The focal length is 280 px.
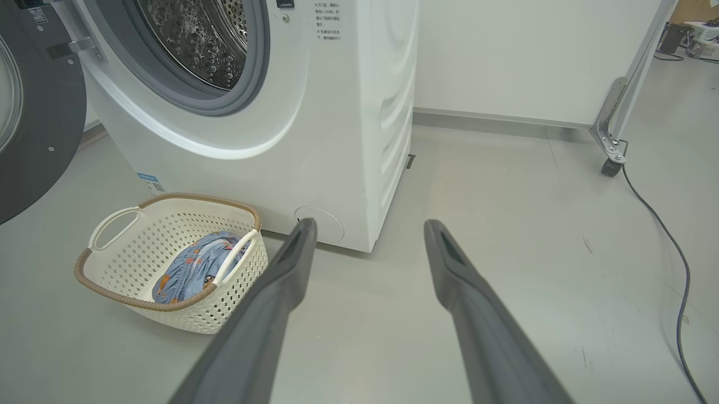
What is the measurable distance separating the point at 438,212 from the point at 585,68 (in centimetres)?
59.3

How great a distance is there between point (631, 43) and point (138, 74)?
1126 millimetres

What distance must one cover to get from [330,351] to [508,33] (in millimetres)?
908

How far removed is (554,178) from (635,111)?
2.409 feet

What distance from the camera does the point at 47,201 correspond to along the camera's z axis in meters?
0.834

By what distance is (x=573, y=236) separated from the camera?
612mm

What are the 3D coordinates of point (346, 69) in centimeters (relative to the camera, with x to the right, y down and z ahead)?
(-1.4, -18.6, 33.8)

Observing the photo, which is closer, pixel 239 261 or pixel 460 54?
pixel 239 261

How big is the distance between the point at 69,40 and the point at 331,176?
0.479m

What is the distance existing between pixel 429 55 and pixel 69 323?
3.624 feet

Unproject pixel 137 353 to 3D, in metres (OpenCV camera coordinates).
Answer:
(-0.391, 0.236, 0.472)

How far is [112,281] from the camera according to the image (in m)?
0.494

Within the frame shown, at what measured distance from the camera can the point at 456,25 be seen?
2.489ft

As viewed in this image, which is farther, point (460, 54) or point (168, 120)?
point (460, 54)

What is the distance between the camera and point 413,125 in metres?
1.061

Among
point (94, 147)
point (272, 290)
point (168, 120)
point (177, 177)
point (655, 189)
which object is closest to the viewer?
point (272, 290)

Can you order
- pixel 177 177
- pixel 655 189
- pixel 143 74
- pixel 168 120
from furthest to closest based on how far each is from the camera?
pixel 655 189 → pixel 177 177 → pixel 168 120 → pixel 143 74

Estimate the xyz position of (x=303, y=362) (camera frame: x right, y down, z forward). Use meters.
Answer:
(-0.090, 0.233, 0.447)

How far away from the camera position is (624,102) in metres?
0.775

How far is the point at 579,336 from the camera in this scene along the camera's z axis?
45.0cm

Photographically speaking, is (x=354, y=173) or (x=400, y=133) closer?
(x=354, y=173)

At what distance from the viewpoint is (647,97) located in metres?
1.172

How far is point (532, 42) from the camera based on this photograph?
733 millimetres
